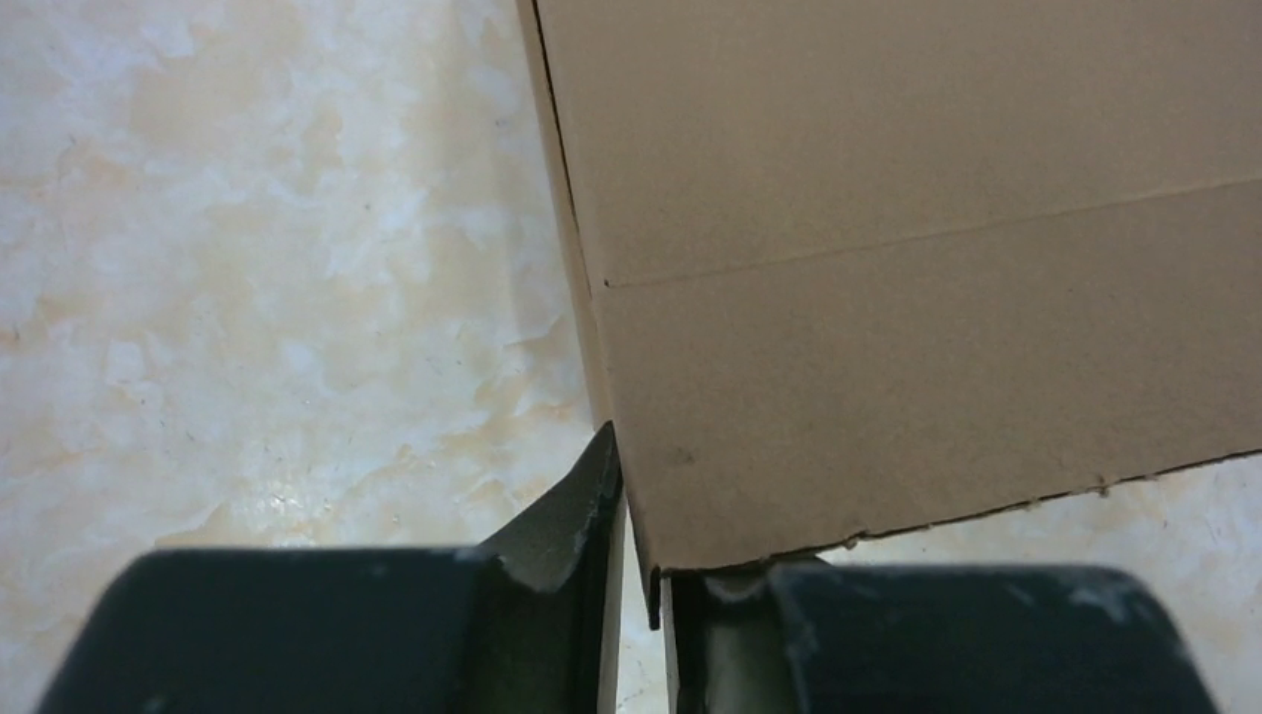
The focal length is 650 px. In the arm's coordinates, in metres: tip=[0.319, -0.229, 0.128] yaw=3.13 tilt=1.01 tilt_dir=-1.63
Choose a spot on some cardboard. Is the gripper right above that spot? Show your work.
Cardboard: at (908, 200)
Going straight down, the gripper lands at: (641, 440)
Gap right in the picture ≈ 0.049 m
Gap up in the picture ≈ 0.047 m
Picture right, in the arm's axes = (cos(yaw), sin(yaw)) = (cos(3.13), sin(3.13)) = (-1.000, 0.012)
Picture up, in the arm's axes = (-sin(yaw), cos(yaw)) = (-0.012, -1.000)
Move = gap right · picture right + gap up · picture up = 0.049 · (-1.000, 0.012) + 0.047 · (-0.012, -1.000) = (-0.050, -0.046) m
Target = tip + move = (0.319, -0.229) + (-0.050, -0.046) = (0.269, -0.275) m
Distance to move = √((-0.050)² + (-0.046)²) = 0.068 m
Lined up (within 0.02 m)? 0.068 ≥ 0.02, so no
